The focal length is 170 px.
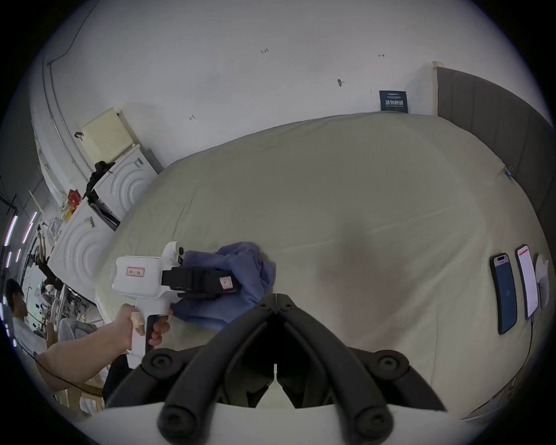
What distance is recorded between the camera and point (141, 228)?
56.7cm

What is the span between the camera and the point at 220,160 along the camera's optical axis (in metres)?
0.734

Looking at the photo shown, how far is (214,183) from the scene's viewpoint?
1.851 feet

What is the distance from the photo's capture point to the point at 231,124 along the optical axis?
93.3 centimetres

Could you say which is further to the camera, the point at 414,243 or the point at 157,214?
the point at 157,214

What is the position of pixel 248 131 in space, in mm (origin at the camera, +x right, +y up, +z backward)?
(-189, 591, -956)

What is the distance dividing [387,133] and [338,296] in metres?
0.593

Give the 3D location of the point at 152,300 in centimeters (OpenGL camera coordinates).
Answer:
(-20.4, -12.7, -19.7)

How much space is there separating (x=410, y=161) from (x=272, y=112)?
805 mm

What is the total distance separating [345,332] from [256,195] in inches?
14.27

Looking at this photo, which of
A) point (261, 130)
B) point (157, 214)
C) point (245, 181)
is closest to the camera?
point (245, 181)

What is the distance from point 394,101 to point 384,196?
83.4 centimetres

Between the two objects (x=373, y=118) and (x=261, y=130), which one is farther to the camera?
(x=261, y=130)

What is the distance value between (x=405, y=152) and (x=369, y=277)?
0.402m

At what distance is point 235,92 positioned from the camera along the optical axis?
30.12 inches

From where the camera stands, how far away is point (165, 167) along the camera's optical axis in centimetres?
130.1

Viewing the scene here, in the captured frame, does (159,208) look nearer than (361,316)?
No

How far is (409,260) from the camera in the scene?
0.200 m

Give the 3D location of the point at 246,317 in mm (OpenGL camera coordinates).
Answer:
(-16, -48, -74)

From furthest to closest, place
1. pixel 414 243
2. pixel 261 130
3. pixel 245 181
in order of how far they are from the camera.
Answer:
pixel 261 130, pixel 245 181, pixel 414 243

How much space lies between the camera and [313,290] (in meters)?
0.228

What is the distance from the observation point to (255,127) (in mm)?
929

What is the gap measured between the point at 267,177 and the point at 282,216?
17.9cm
